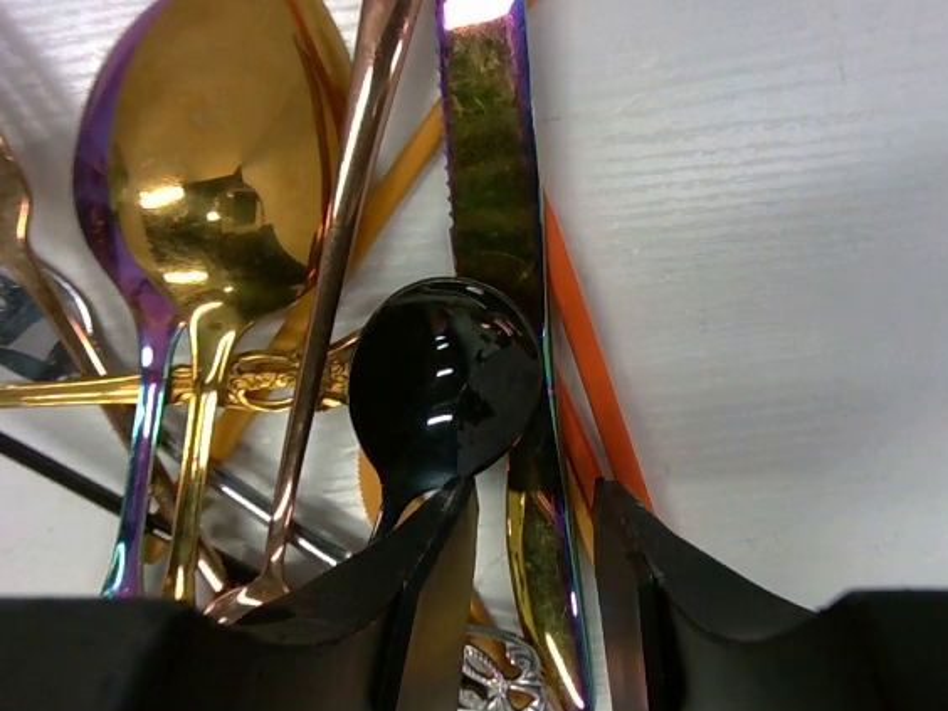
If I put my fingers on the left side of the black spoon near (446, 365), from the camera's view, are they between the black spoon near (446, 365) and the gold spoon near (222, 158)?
yes
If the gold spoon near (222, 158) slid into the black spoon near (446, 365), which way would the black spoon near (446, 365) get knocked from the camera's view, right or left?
right
